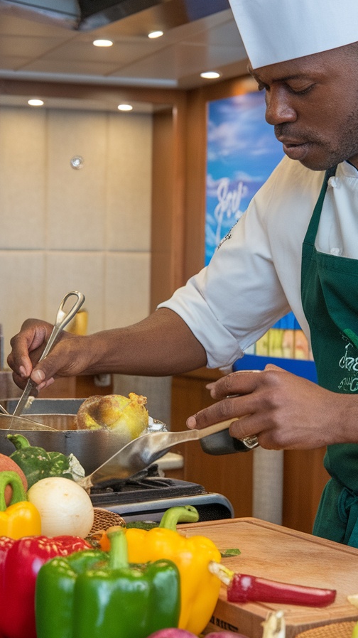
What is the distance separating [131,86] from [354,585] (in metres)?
4.81

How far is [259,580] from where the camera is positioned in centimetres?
105

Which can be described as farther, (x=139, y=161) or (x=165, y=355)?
(x=139, y=161)

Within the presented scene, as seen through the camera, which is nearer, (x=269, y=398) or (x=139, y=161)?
(x=269, y=398)

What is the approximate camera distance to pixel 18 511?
1134 millimetres

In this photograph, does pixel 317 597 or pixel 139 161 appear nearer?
pixel 317 597

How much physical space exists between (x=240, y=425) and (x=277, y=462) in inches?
138

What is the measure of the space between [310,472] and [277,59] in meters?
3.35

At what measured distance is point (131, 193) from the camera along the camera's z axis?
6055 millimetres

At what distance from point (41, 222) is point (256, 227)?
414 cm

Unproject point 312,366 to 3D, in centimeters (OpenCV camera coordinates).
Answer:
(61, 22, 446)

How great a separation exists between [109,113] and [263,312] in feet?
14.1

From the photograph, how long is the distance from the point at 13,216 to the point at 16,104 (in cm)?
66

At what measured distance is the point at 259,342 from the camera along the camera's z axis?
4927 millimetres

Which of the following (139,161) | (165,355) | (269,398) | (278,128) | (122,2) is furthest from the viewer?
(139,161)

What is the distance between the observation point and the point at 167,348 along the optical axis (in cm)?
186

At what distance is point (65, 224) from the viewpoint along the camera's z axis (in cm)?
588

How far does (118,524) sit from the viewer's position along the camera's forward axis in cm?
135

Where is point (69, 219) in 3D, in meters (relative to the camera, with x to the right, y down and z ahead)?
(-0.66, -0.60, 5.89)

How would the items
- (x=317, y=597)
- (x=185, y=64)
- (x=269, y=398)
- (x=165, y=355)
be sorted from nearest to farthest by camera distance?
(x=317, y=597) → (x=269, y=398) → (x=165, y=355) → (x=185, y=64)

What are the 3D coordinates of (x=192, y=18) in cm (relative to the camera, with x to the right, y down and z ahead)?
(5, -123, 400)

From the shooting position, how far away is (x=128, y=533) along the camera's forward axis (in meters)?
1.08

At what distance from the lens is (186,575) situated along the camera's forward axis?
101cm
